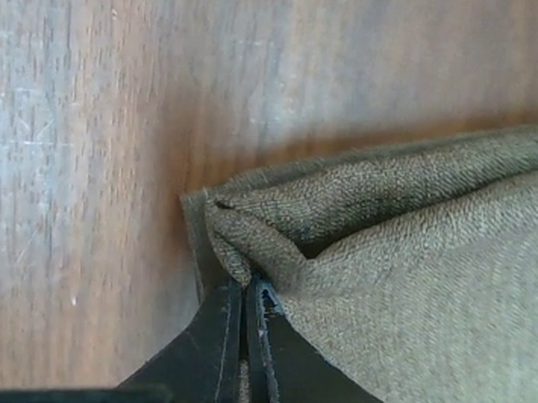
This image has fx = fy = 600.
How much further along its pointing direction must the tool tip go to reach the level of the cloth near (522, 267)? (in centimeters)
~1.8 cm

